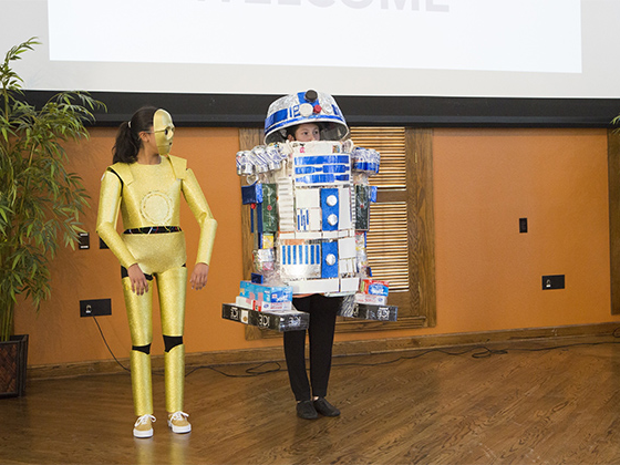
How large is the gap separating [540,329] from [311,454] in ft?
8.66

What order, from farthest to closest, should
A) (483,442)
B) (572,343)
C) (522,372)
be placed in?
1. (572,343)
2. (522,372)
3. (483,442)

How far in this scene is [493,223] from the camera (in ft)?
14.1

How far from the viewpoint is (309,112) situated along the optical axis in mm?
2573

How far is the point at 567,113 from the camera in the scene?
4352mm

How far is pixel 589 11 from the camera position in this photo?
14.5 ft

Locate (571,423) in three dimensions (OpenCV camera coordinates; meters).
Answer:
(1.14, 0.83, 2.61)

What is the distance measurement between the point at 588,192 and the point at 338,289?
2.74 meters

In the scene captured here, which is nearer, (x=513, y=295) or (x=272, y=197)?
(x=272, y=197)

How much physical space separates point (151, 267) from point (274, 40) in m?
1.99

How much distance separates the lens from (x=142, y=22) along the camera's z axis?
373cm

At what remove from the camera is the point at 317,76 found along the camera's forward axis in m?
3.99

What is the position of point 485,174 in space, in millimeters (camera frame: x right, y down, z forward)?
(1250, -414, 4295)

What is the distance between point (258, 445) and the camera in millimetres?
2449

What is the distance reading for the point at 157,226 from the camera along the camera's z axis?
101 inches

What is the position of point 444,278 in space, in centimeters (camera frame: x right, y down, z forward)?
(95, 32, 424)

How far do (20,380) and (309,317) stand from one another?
1.74 meters

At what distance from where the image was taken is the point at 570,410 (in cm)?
279

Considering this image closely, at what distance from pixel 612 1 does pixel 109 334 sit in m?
4.24

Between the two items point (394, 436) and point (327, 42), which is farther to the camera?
point (327, 42)

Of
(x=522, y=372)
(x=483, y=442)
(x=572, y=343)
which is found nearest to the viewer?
(x=483, y=442)

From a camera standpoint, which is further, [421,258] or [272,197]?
[421,258]

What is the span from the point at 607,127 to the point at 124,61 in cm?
342
